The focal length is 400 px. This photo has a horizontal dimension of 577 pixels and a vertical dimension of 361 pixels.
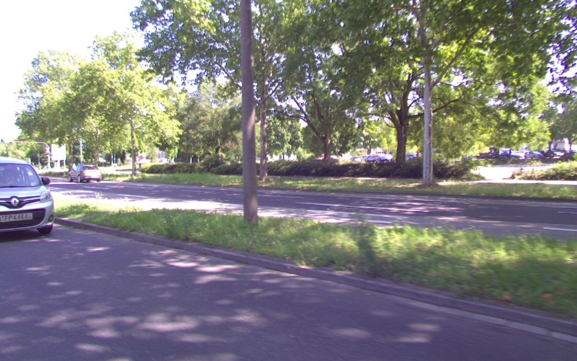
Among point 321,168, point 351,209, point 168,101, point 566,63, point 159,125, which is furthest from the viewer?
point 168,101

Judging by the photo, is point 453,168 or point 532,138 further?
point 453,168

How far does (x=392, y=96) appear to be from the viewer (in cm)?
3154

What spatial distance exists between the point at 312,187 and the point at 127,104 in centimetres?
2372

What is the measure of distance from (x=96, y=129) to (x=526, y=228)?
51.3 metres

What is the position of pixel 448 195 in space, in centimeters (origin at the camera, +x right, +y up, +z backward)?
(617, -54, -1583)

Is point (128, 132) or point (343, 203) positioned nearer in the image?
point (343, 203)

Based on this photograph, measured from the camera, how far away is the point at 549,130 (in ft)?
76.4

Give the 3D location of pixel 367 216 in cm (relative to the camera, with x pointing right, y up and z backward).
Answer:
(184, -80, -949)

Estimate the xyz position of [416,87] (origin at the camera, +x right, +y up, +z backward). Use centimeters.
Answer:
(1076, 759, -3388)

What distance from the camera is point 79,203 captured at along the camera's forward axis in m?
11.6

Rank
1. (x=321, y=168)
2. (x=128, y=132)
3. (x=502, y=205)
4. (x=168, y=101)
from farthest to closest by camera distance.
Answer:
(x=128, y=132) > (x=168, y=101) > (x=321, y=168) > (x=502, y=205)

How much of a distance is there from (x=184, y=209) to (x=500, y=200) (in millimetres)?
10176

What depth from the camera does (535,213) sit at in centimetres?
990

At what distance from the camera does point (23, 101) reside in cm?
5431

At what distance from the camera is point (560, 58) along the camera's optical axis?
694 inches

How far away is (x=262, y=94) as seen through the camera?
27.4 metres

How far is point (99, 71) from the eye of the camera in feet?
121

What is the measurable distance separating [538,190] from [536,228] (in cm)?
1019

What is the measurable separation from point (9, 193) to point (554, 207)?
13.7 meters

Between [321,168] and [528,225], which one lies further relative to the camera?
[321,168]

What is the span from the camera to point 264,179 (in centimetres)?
2689

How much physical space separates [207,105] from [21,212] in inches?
1515
